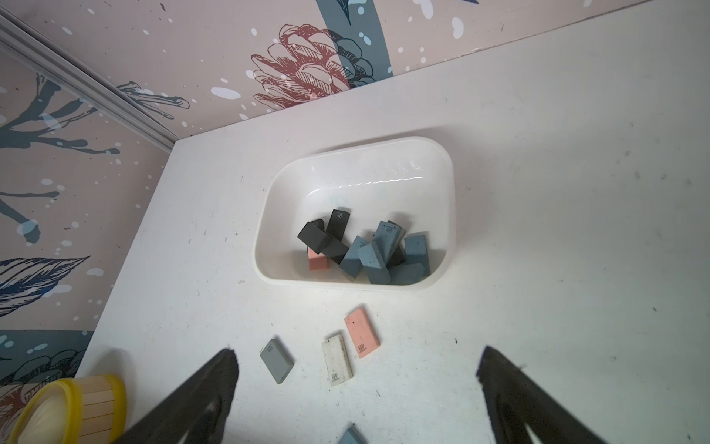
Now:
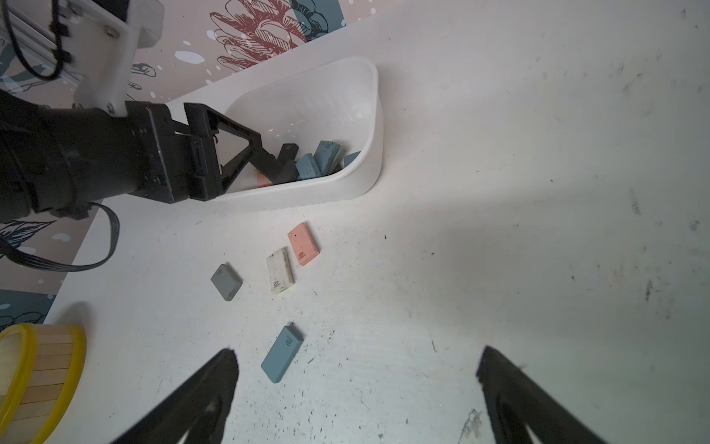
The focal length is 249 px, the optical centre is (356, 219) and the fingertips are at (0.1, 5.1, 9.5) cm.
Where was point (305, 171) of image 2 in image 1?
[368, 260]
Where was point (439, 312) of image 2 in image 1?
out of view
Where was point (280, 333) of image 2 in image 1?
[342, 435]
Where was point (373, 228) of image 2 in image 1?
[441, 328]
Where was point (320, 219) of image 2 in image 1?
[378, 305]
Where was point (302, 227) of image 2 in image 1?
[360, 313]
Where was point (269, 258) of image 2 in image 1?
[325, 344]
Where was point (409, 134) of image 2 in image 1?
[476, 218]
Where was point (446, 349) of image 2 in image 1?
out of view
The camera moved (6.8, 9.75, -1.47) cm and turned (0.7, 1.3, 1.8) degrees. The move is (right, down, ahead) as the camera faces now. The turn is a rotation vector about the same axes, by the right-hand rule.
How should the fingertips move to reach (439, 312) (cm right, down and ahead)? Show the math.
Same point in image 1: out of view, so can't triangulate
Depth by eye ~ 22.3 cm
Right of the camera ~ 7.4 cm
Down from the camera ~ 7.7 cm
Offset = (right, down, depth) - fingertips = (7.4, 7.7, 22.3) - (0.1, 5.1, 9.5) = (7.3, 2.6, 12.8) cm
Between the fingers? no
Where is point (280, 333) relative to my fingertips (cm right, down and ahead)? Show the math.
Same point in image 1: (342, 435)
Lens distortion: small
Corrected for the turn = (342, 435) rotated by (-0.7, -1.3, -1.8) degrees = (343, 441)
Parallax in y = 441 - 333 = 108 px
Pixels from centre = 441 - 219 = 222 px
Depth = (focal length * move down - pixels from centre * move ahead) / parallax = (249 * 9.75 - 222 * (-1.47)) / 108 = (2427.75 - (-326.34)) / 108 = 2754.09 / 108 = 25.5 cm
Right of the camera ~ -7.8 cm
Down from the camera ~ 10.9 cm
Offset = (right, down, depth) - fingertips = (-7.8, 10.9, 25.5) - (0.1, 5.1, 9.5) = (-7.9, 5.8, 16.0) cm
Between the fingers? no
